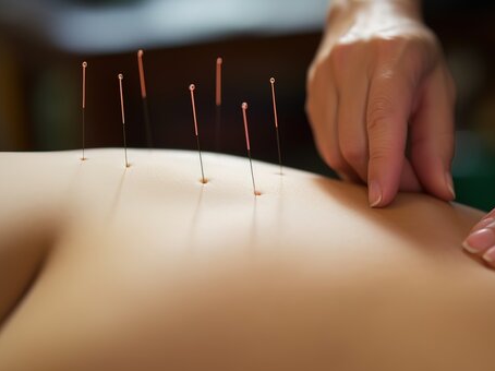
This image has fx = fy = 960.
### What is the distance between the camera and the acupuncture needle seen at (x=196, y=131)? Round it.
50 centimeters.

